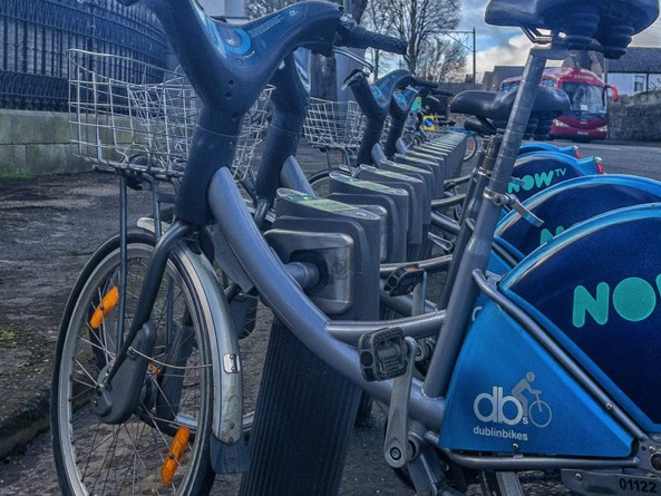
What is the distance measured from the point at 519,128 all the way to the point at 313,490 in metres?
1.17

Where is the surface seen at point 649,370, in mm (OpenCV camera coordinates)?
(571, 220, 1959)

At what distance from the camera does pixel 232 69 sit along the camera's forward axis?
262cm

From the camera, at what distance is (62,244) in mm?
8094

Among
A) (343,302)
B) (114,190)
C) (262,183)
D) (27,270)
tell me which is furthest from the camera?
(114,190)

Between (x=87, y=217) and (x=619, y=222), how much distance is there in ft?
27.6

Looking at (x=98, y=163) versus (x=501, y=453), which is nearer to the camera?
(x=501, y=453)

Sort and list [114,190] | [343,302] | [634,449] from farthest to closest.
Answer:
[114,190]
[343,302]
[634,449]

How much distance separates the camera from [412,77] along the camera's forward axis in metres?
5.78

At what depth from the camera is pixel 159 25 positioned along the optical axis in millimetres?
2608

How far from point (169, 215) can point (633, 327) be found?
1301mm

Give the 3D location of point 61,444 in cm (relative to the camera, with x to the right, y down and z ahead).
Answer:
(-69, 51, 298)

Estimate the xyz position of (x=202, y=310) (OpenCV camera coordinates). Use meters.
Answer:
(-0.29, 0.14, 2.60)

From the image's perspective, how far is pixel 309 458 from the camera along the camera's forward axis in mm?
2823

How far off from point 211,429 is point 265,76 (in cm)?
85

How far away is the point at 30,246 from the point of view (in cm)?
794

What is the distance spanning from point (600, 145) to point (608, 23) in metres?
33.6

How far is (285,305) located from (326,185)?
0.83 m

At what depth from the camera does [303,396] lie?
9.19ft

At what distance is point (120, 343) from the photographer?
9.56 ft

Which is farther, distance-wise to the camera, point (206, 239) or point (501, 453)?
point (206, 239)

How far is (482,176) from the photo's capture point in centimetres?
256

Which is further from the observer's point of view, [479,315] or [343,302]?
[343,302]
